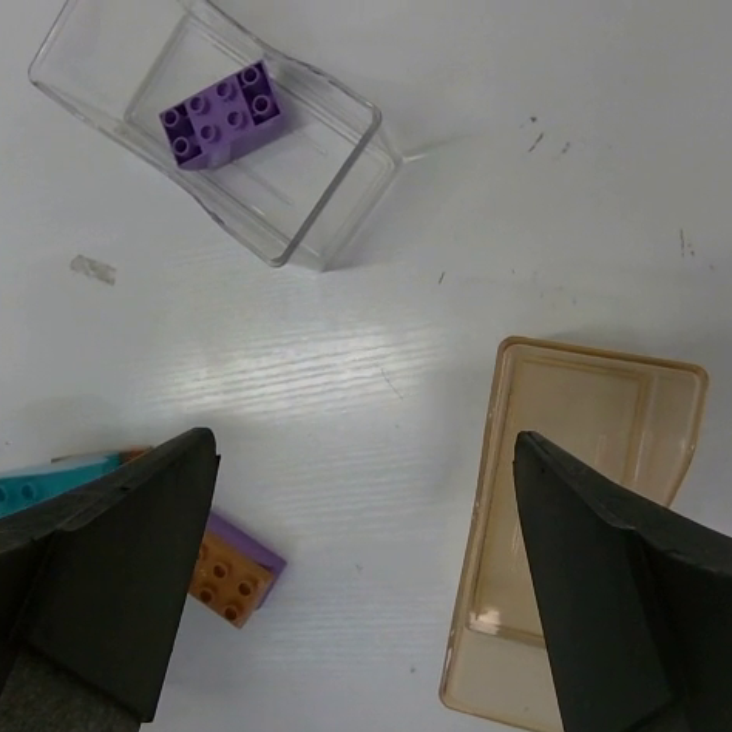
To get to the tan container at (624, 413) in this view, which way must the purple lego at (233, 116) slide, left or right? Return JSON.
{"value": "right"}
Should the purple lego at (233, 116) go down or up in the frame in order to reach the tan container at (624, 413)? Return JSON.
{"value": "down"}
